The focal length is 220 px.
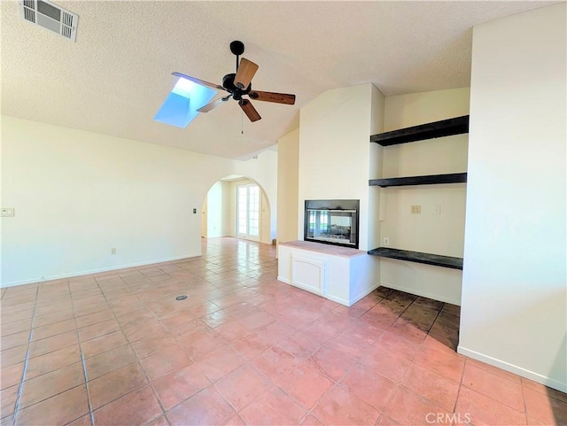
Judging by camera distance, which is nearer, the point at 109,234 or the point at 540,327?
the point at 540,327

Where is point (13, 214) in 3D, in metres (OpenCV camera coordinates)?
(-4.17, 0.03, 3.45)

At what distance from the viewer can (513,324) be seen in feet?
5.76

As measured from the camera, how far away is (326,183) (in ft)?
11.5

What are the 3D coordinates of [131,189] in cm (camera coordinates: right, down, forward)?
(-311, -47, 456)

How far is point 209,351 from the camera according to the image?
199 cm

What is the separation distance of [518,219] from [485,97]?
102 centimetres

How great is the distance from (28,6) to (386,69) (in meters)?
3.42

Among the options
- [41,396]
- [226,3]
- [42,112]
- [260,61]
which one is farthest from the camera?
[42,112]

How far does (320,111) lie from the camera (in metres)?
3.56

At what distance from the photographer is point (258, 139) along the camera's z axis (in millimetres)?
5145

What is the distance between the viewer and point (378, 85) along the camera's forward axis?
3066mm

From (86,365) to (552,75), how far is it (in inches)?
165

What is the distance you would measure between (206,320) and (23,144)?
4.05 m

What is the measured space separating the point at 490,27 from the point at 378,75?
112 cm

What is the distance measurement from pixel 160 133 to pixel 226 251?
329 cm

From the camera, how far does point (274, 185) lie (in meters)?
7.40

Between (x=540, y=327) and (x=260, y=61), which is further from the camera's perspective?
(x=260, y=61)

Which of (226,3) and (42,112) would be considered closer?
(226,3)

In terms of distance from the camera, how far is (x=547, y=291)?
1.63 metres

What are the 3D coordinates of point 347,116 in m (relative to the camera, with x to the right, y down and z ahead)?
(0.94, -1.41, 3.24)

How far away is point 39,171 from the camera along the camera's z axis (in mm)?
3617

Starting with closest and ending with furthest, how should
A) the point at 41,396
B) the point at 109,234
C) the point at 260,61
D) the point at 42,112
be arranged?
the point at 41,396, the point at 260,61, the point at 42,112, the point at 109,234
